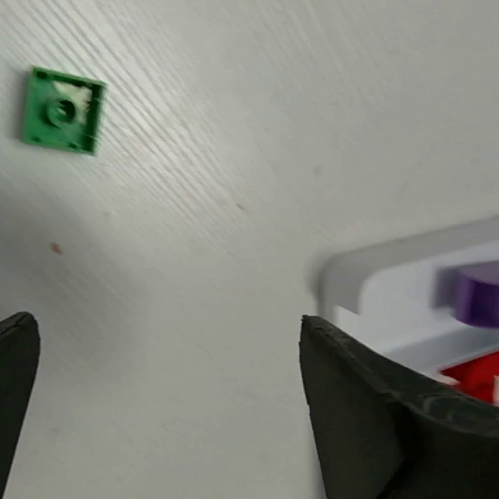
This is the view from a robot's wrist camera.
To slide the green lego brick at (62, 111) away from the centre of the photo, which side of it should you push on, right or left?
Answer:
right
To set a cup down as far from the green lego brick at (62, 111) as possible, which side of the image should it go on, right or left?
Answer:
right
